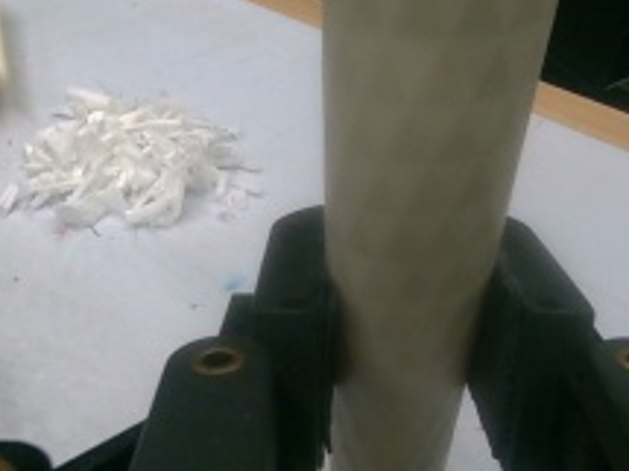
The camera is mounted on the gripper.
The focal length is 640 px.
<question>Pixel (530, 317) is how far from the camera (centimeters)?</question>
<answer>7.6 centimeters</answer>
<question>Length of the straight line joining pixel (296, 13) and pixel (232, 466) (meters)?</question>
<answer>0.596 meters</answer>
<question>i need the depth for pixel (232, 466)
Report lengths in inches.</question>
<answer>2.3 inches</answer>
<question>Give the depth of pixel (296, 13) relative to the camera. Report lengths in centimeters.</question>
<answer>60.7 centimeters</answer>
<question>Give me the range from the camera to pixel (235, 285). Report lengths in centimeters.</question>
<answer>30.3 centimeters</answer>
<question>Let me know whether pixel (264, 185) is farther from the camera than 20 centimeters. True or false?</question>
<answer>true</answer>
